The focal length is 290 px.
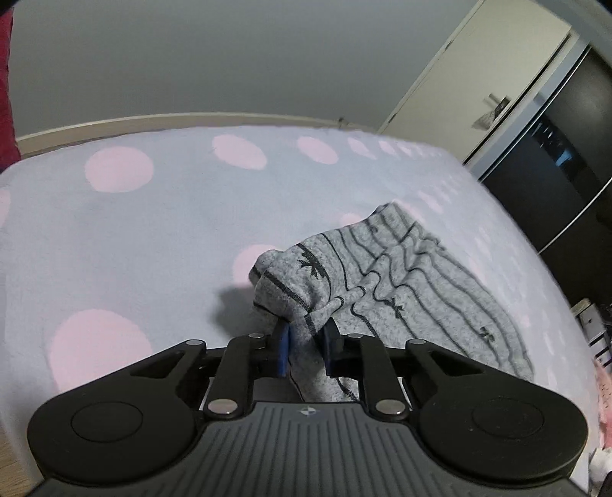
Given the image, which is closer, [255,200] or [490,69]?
[255,200]

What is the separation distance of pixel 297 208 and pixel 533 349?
59.6cm

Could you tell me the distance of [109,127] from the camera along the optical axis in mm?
951

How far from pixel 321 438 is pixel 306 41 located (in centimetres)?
157.6

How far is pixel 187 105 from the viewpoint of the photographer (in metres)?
1.12

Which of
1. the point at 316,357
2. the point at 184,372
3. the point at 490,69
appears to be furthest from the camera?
the point at 490,69

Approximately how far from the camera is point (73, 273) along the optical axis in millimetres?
146

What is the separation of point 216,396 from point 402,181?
60.0 cm

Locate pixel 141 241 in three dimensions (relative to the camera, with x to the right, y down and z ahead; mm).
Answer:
(-129, -12, 194)

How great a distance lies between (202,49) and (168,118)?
0.40 metres

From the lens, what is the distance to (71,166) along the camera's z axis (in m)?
0.19

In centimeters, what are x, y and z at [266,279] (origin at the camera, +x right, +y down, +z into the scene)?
(-2.0, 1.1, 13.6)

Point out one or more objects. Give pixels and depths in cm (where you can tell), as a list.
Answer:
- dark cabinet (554, 172)
- grey knit garment (402, 275): 21.0 cm
- cream wardrobe door (477, 88): 163.4 cm

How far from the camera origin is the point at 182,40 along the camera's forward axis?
810 millimetres

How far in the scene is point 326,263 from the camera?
15.8 centimetres

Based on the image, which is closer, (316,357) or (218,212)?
(316,357)

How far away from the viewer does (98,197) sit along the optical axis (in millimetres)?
190

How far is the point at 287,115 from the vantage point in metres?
1.59
